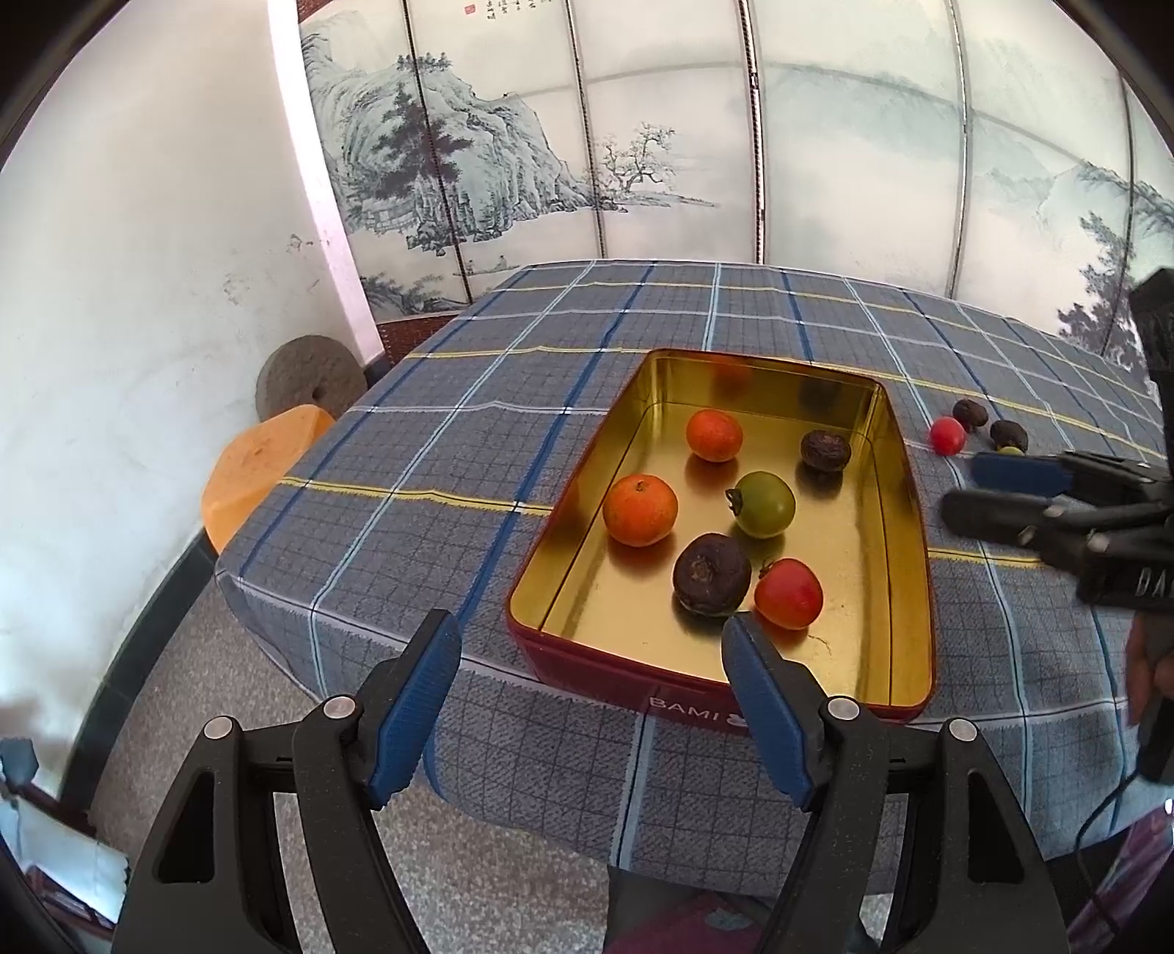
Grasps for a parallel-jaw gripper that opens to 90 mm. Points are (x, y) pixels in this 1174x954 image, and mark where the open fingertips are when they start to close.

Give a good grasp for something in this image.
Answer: [[651, 583], [674, 484]]

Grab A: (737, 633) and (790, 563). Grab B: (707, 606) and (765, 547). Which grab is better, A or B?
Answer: A

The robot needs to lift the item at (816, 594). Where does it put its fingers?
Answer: [[736, 588], [835, 629]]

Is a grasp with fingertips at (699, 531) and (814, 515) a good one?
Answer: Yes

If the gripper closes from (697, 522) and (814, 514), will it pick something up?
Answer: Yes

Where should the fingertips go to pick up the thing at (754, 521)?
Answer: [[707, 509], [809, 532]]

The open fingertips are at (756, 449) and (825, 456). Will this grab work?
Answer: No

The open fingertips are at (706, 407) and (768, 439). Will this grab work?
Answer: No

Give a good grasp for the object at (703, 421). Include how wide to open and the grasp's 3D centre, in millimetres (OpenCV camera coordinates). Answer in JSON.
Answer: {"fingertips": [[676, 451], [749, 451]], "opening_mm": 49, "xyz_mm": [82, -30, 290]}

